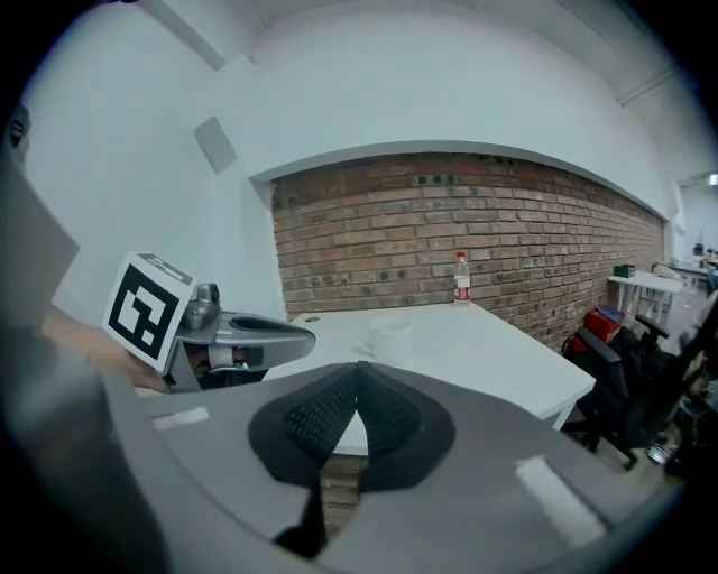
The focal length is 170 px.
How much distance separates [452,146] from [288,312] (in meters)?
1.061

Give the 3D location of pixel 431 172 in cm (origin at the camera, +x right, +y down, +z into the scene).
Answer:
(32.5, -49.3, 64.1)

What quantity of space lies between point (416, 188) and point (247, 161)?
76.3 cm

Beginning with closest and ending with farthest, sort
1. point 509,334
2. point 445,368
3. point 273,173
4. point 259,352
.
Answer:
point 259,352, point 445,368, point 509,334, point 273,173

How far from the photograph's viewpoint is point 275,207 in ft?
2.502

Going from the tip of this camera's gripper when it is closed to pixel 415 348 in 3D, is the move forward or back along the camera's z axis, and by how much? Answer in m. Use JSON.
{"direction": "forward", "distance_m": 0.308}

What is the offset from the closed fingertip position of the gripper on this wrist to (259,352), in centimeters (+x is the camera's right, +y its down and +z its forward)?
(-7.8, 0.7, 2.2)

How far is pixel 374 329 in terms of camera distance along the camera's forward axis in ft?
1.193

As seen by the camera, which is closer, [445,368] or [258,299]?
[445,368]

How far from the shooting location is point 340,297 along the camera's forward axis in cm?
77.7

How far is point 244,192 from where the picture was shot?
59.8 centimetres

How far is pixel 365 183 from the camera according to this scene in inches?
27.19

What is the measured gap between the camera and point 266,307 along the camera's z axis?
0.710 meters

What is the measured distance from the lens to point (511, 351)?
30.2cm

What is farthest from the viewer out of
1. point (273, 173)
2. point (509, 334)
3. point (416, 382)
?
point (273, 173)

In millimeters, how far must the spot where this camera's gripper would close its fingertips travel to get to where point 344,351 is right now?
371

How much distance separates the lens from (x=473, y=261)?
2.195 feet

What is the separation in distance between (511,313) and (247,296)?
1.207 meters

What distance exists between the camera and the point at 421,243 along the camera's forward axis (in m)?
0.695

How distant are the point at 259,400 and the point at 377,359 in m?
0.359

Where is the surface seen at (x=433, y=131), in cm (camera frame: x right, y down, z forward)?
(28.7, -57.5, 48.5)

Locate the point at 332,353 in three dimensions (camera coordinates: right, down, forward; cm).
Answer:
(-7.0, 19.4, 44.4)

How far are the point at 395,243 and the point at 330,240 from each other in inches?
11.38

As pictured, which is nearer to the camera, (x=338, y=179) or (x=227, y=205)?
(x=227, y=205)

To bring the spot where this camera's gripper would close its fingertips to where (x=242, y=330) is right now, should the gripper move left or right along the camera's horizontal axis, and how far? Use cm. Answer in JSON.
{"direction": "left", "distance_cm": 9.8}

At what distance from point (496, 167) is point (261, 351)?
3.493 feet

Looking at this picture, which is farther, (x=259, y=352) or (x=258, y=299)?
(x=258, y=299)
